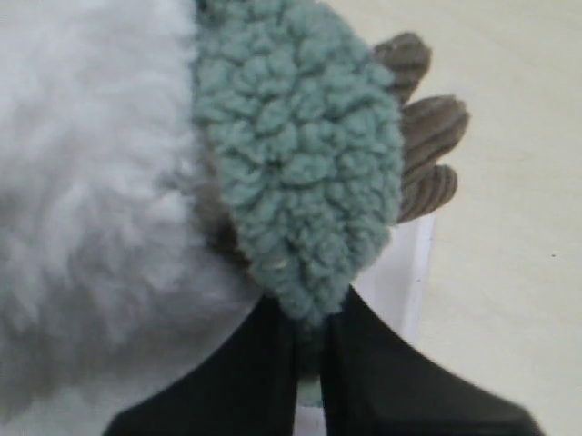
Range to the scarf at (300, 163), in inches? ~3.2 in.
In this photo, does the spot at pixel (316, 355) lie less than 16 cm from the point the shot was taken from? Yes.
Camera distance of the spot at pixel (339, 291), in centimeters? ~9.1 cm.
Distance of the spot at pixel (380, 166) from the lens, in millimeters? ~86 mm.
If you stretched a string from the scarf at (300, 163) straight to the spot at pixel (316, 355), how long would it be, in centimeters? ~4.4 cm.
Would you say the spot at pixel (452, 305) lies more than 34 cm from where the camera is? No.
